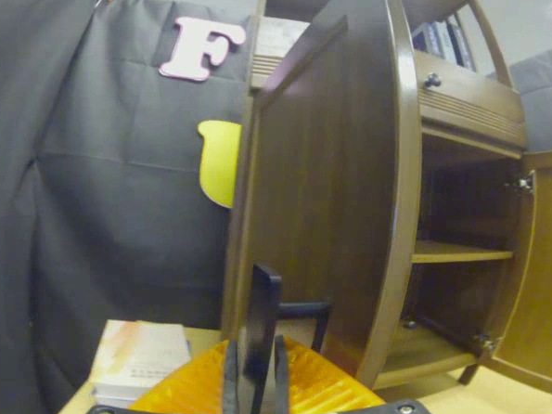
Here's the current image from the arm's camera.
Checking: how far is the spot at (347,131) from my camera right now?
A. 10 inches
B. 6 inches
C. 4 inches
B
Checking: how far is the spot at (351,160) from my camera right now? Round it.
6 inches
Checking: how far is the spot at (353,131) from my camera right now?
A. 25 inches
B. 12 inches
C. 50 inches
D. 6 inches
D
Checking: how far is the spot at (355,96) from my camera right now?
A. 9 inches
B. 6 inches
B
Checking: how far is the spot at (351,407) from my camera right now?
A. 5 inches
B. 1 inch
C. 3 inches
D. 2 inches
C
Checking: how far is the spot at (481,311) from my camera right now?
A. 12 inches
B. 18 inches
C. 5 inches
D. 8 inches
B
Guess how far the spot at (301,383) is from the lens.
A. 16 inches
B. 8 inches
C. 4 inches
C
